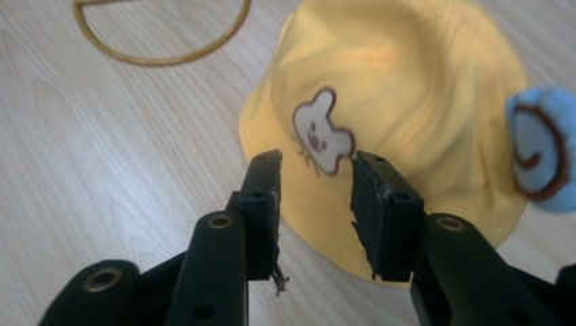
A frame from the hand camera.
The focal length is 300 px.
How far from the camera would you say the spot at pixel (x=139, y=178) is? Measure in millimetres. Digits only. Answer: 222
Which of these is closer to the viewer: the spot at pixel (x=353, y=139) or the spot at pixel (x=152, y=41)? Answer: spot at pixel (x=353, y=139)
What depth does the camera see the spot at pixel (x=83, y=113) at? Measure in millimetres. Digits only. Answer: 235
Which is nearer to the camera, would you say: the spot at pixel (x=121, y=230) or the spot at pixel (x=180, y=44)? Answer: spot at pixel (x=121, y=230)
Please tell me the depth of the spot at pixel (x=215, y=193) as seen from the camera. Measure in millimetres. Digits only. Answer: 222
